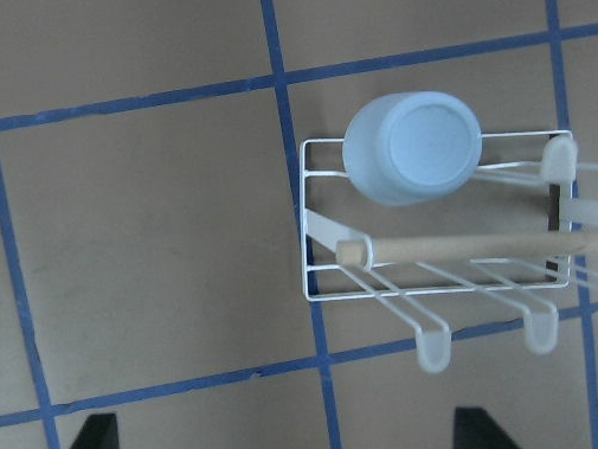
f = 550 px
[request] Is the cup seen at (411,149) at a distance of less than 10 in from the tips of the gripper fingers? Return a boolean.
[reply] True
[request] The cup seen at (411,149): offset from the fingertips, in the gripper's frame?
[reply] Right 3.1 in, up 3.2 in and forward 5.9 in
